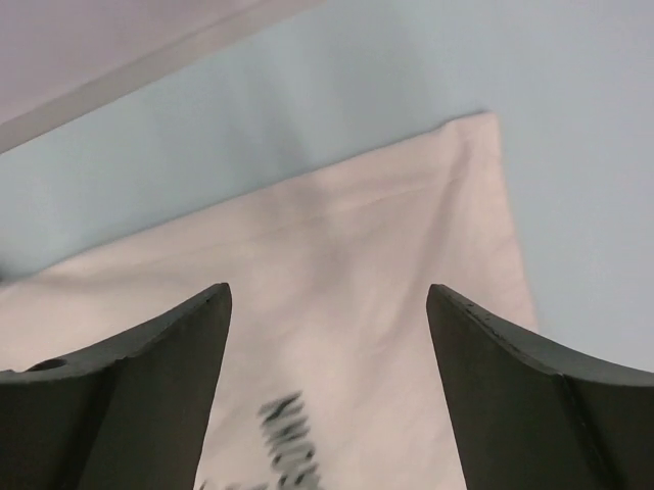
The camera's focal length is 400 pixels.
Operator: What's the distance to the point at (249, 302) from the camera position, in millimeters? Tell me briefly.
Robot: Close to 308 mm.
Operator: What's the distance to the point at (599, 331) from the camera position, in millimeters? Tell me briefly.
Robot: Close to 288 mm.
Operator: What's the distance to the point at (296, 156) from the camera position, in millimeters? Tell me briefly.
Robot: Close to 315 mm.
Operator: What's the distance to the point at (594, 396) from the camera position, in millimeters? Tell me briefly.
Robot: Close to 55 mm.
Operator: What's the distance to the point at (482, 391) from the camera position, in millimeters? Tell me briefly.
Robot: Close to 96 mm.
Operator: What's the distance to the point at (586, 83) from the camera position, in millimeters? Tell me briefly.
Robot: Close to 299 mm.
Operator: What's the distance to the point at (297, 263) from the camera position, in millimeters? Tell me briefly.
Robot: About 308 mm from the camera.
Operator: How far apart, point to point, are the point at (586, 83) and the point at (599, 331), in millimeters? Answer in a sentence.
Robot: It comes to 186 mm.
